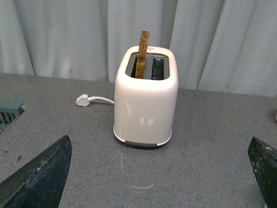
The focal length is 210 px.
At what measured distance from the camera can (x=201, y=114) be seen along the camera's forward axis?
603 millimetres

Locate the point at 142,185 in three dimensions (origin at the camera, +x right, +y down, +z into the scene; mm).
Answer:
(7, 154, 399)

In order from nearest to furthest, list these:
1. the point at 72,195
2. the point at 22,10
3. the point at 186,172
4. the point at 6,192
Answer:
the point at 6,192 → the point at 72,195 → the point at 186,172 → the point at 22,10

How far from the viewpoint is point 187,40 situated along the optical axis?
2.085 ft

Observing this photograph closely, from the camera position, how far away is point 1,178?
39.4 cm

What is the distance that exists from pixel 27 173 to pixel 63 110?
542 mm

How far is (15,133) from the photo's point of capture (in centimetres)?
50.0

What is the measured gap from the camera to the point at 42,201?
0.075 meters

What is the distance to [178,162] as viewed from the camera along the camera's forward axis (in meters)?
0.450

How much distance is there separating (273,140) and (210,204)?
279mm

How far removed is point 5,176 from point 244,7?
0.687 m

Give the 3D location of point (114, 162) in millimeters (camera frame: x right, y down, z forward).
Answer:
(-50, 122, 440)

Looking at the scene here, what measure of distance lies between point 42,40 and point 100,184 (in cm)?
52.7

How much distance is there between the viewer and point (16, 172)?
73 millimetres

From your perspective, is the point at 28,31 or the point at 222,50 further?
the point at 28,31

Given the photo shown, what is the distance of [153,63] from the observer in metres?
0.528

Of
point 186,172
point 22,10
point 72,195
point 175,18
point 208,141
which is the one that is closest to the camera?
point 72,195

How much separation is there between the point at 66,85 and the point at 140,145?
0.370 metres

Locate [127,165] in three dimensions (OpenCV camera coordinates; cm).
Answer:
(-2.4, 12.7, 43.7)

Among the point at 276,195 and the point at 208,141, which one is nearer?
the point at 276,195

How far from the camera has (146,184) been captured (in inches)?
15.83

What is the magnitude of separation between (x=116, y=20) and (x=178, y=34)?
188 millimetres

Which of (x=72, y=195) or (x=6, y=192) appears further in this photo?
(x=72, y=195)
